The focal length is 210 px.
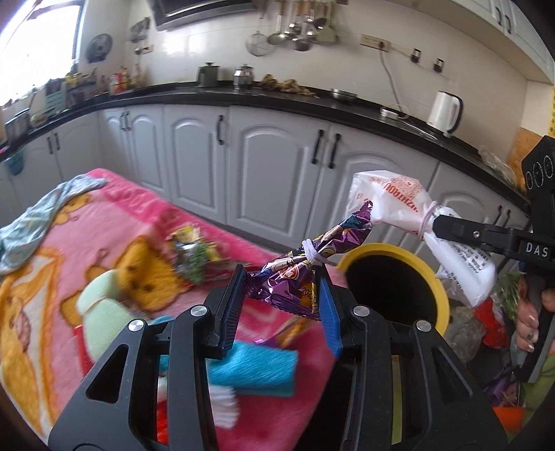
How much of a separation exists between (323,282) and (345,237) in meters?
0.028

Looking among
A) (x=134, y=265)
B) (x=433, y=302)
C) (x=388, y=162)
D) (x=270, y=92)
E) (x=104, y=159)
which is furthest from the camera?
(x=104, y=159)

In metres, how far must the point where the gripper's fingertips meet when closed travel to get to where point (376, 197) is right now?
0.113

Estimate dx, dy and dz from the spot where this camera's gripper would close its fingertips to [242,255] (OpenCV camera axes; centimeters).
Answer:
(-5.2, 1.8, 18.8)

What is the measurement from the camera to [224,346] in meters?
0.069

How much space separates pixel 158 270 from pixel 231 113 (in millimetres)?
675

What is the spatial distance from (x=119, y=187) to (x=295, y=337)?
1.674ft

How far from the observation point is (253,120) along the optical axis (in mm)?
729

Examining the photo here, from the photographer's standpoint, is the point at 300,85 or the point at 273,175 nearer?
the point at 273,175

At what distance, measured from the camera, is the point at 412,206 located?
6.12 inches

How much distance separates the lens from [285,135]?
28.36 inches

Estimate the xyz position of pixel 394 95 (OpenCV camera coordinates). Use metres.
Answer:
(0.641, -0.686, 0.895)

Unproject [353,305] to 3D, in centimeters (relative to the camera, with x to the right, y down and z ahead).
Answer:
(3.3, 3.7, 8.4)

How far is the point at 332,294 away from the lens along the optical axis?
0.301 feet

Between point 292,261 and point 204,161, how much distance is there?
36.16 inches

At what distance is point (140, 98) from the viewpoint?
82.5 centimetres

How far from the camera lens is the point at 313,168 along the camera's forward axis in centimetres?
75.1

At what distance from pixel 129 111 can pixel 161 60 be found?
76.5 cm

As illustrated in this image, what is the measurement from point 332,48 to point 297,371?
134.3 centimetres

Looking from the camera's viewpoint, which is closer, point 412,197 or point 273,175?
point 412,197

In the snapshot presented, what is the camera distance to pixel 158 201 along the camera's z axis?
0.387m

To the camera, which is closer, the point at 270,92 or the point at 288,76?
the point at 270,92

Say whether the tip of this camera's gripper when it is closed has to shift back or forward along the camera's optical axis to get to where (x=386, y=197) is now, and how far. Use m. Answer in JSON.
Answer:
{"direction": "forward", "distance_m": 0.037}

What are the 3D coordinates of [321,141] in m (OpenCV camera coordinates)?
(0.151, -0.271, 0.681)

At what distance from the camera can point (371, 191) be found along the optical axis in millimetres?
179

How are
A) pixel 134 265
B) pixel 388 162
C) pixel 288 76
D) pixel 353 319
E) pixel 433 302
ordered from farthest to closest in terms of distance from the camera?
pixel 288 76
pixel 388 162
pixel 433 302
pixel 134 265
pixel 353 319

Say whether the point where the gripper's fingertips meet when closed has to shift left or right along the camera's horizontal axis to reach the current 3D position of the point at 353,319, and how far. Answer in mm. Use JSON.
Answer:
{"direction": "right", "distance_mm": 31}
